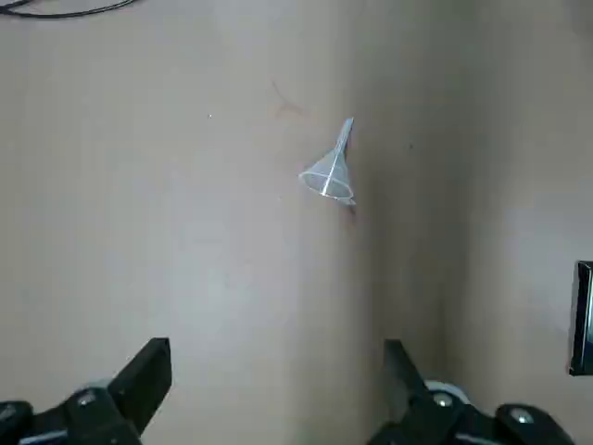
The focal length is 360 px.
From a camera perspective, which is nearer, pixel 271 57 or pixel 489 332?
pixel 271 57

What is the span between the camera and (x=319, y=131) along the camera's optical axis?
589 mm

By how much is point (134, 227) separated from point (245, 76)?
31.0cm

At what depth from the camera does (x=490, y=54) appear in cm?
57.7

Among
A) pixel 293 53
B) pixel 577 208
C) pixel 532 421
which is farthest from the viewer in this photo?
pixel 577 208

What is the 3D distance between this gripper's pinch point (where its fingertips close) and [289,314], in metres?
0.482

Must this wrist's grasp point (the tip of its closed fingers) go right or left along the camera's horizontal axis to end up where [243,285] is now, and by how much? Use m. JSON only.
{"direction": "left", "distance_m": 0.086}

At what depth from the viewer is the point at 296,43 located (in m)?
0.571

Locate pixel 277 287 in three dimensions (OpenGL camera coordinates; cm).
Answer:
(-3.6, -10.4, -62.0)

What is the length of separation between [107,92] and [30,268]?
32.8 cm

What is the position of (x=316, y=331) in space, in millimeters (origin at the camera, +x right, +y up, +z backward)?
(32, -182, -631)

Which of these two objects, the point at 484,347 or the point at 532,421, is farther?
the point at 484,347

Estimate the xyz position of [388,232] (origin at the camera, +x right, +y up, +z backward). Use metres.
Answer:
(0.154, -0.008, -0.611)

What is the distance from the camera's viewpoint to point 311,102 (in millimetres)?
583

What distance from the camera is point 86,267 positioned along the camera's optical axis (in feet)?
2.004

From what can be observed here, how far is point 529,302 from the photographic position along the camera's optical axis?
631 mm

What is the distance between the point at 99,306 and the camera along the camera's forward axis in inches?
24.40

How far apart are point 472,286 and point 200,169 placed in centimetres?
50.7

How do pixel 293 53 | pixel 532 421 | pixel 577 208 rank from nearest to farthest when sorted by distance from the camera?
pixel 532 421, pixel 293 53, pixel 577 208

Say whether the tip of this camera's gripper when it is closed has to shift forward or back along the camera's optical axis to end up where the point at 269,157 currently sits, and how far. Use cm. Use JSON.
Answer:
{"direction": "forward", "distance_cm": 43.7}

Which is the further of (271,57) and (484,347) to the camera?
(484,347)

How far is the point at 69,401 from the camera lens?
96 mm

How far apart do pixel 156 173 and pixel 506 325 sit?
66.2 cm

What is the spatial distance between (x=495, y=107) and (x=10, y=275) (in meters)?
0.865

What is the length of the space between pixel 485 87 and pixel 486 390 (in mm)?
533

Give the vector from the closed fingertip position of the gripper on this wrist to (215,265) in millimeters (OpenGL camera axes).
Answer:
(-133, -14, -458)

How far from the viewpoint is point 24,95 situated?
1.880 feet
